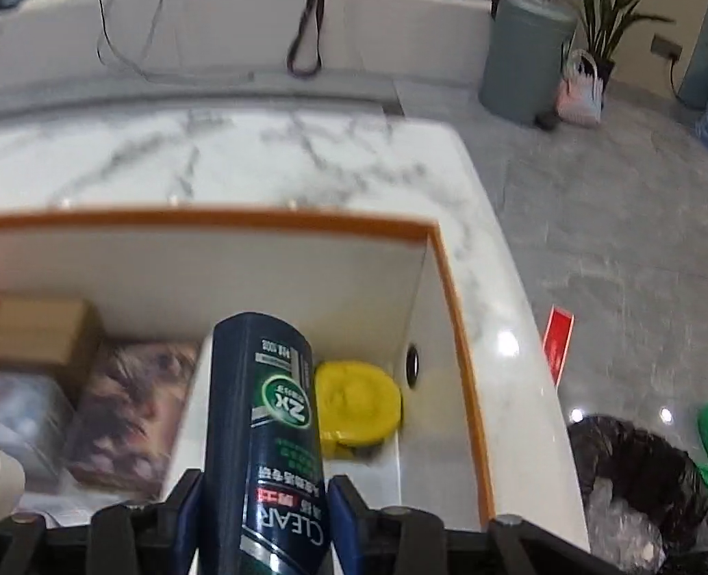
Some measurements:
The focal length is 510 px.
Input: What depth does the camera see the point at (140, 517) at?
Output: 8.8 centimetres
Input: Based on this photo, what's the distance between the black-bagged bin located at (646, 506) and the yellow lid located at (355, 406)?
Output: 47.0 centimetres
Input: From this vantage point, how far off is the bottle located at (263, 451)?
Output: 12.7 centimetres
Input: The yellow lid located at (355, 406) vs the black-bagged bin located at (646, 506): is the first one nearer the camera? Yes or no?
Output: yes
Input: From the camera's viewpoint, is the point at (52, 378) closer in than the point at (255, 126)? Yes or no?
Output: yes
